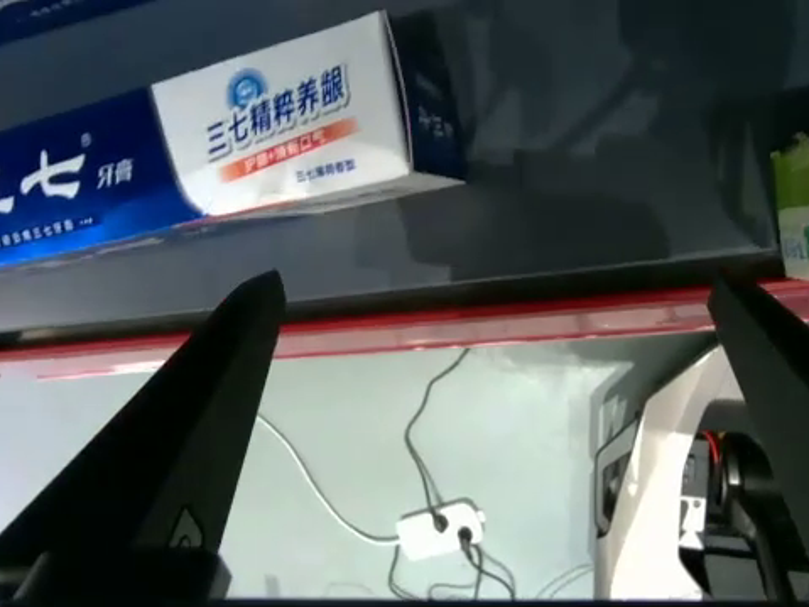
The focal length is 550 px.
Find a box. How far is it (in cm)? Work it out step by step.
Position in the image: (303, 129)
Edge pixels: (162, 82), (193, 224)
Span in the image = √((193 − 162)² + (224 − 82)²) = 145 px
Actual span ≈ 4.0 cm
Distance = focal length × actual span ÷ span in the image = 550 × 4.0 ÷ 145 = 15.2 cm
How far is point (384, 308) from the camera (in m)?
0.211
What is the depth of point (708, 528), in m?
0.857
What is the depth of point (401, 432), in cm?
114.7
